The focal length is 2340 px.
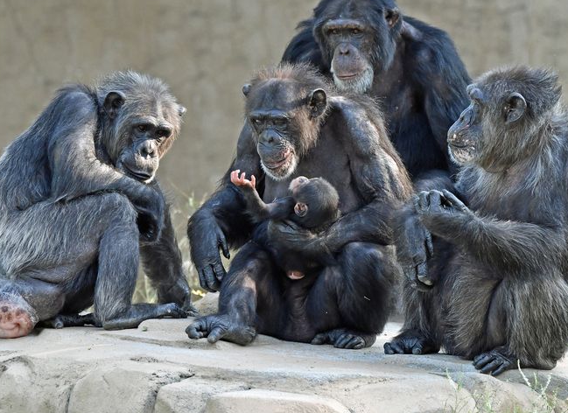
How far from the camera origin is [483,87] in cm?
1232

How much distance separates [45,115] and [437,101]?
125 inches

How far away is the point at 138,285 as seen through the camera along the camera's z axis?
64.6ft

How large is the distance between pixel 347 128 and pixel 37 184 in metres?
1.84

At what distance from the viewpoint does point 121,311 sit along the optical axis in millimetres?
13079

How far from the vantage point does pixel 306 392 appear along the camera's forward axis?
10518mm

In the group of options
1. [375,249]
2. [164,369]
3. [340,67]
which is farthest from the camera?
[340,67]

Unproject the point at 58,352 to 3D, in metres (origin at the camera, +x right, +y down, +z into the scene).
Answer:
(-1.13, 0.73, 11.72)

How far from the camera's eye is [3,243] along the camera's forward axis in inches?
527

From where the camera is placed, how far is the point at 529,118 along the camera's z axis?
39.6 ft

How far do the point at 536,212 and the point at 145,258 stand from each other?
3.54m

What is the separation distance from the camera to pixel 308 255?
13.2 metres

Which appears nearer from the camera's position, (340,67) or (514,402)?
(514,402)

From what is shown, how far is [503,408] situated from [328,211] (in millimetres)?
2490

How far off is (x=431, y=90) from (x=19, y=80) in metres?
9.33

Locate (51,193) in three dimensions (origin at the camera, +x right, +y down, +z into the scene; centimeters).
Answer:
(-135, -7, 1359)

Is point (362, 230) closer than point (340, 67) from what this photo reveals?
Yes

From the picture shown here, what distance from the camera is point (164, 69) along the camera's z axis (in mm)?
23989

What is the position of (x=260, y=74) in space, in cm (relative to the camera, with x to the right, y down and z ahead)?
(-14, -78, 1394)

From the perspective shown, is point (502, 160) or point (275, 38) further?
point (275, 38)

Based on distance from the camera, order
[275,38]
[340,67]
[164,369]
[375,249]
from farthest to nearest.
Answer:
1. [275,38]
2. [340,67]
3. [375,249]
4. [164,369]

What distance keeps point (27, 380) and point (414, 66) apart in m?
5.59

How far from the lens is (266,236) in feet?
44.6
